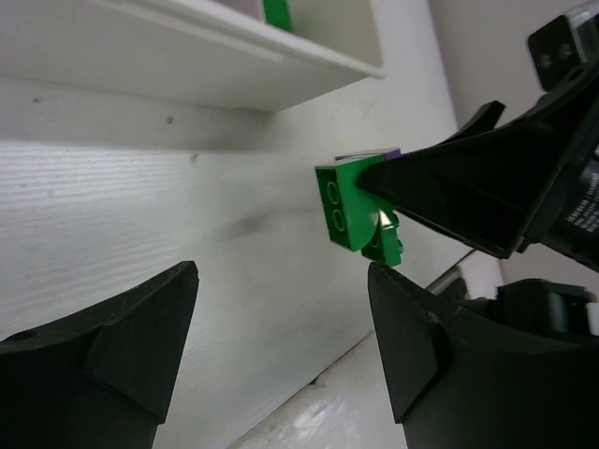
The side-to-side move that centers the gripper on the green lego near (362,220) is 0.039 meters right.
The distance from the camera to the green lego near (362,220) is 0.197 meters.
